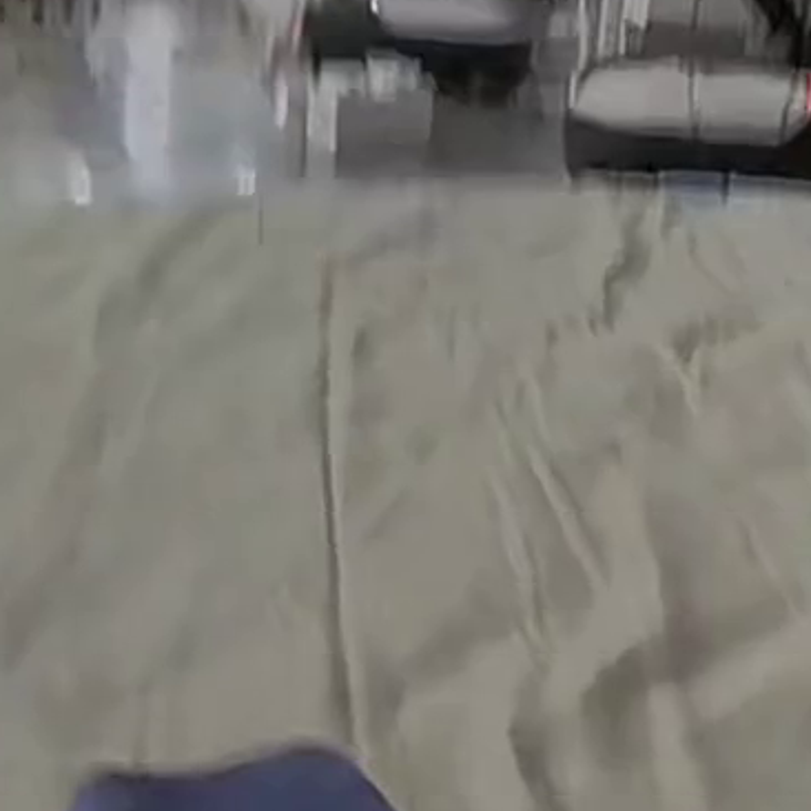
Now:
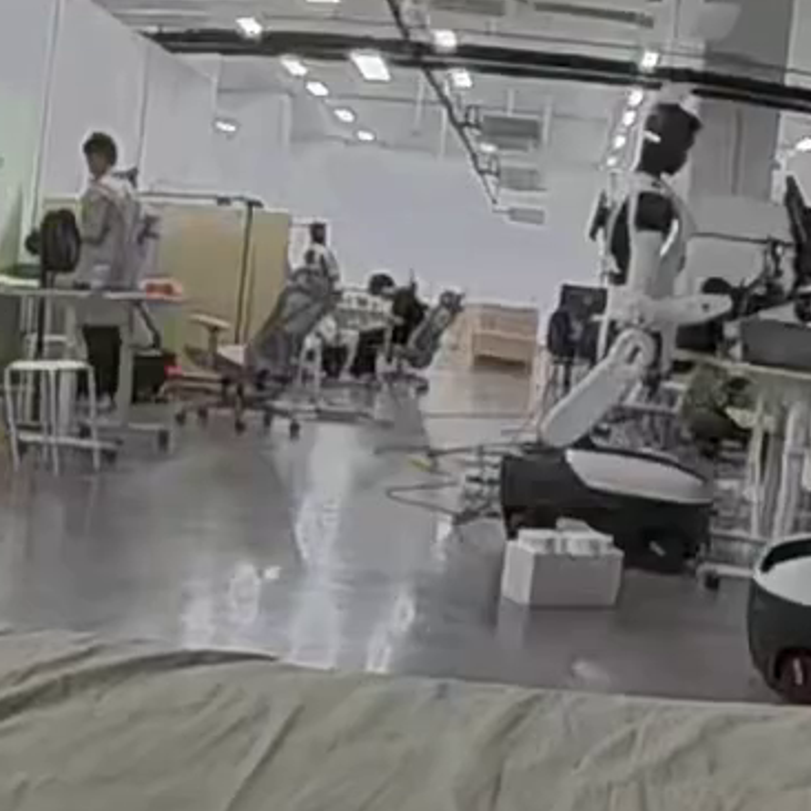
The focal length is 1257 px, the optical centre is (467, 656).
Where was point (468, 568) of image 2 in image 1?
[286, 124]
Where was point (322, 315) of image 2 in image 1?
out of view
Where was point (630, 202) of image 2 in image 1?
out of view
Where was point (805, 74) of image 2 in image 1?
out of view
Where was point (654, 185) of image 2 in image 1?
out of view
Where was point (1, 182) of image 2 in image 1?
out of view
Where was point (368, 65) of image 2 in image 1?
out of view
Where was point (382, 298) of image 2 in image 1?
out of view
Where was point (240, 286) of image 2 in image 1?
out of view
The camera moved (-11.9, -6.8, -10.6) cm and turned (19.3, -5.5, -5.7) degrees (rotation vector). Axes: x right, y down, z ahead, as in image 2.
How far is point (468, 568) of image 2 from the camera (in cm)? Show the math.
Match in image 1: (286, 124)
Lens distortion: too large to triangulate
Depth ≈ 410.9 cm
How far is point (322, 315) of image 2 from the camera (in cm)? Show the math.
Match in image 1: out of view, so can't triangulate
Depth ≈ 668.0 cm
